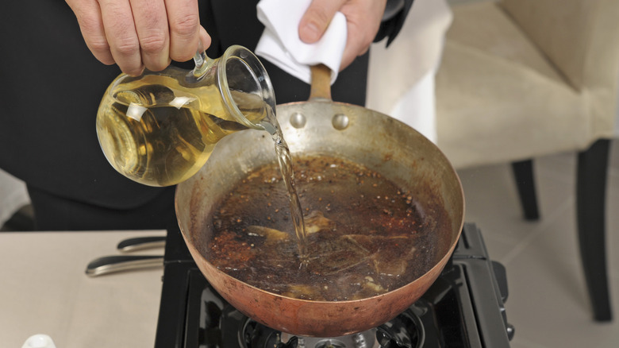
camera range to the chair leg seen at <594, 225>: 1.67 metres
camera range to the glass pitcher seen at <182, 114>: 0.81 metres
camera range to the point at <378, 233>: 0.88 metres
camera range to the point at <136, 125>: 0.80 metres
